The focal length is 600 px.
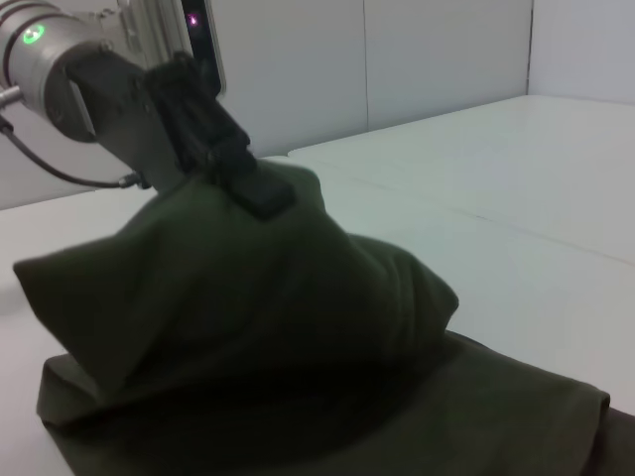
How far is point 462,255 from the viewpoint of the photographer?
54.1cm

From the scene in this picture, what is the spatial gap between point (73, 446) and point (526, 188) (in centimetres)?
54.8

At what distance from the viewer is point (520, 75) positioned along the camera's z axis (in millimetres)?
1233

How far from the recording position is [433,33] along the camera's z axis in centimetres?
108.8

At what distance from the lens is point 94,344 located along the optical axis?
0.29 meters

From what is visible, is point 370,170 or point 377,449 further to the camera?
point 370,170

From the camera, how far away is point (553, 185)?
0.70 meters

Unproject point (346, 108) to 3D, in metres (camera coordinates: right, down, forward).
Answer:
(0.041, -0.228, 1.041)

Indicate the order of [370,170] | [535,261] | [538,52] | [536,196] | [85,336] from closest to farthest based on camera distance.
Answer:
[85,336], [535,261], [536,196], [370,170], [538,52]

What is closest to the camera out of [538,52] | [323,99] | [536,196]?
[536,196]

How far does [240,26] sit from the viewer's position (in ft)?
2.94

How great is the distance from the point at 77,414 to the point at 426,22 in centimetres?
92.0

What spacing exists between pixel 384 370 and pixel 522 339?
105 mm

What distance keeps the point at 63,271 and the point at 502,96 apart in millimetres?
1112

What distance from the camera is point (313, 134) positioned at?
40.19 inches

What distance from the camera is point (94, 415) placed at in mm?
366

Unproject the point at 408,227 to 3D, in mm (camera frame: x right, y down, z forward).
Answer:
(87, -13, 616)

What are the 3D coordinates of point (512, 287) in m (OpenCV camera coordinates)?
(0.149, 0.037, 0.476)

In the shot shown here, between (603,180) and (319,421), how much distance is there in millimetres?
523

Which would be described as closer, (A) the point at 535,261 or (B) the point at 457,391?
(B) the point at 457,391

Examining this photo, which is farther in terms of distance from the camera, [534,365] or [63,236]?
[63,236]

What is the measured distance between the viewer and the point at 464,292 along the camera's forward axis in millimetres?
474

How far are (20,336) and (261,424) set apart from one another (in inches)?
9.75
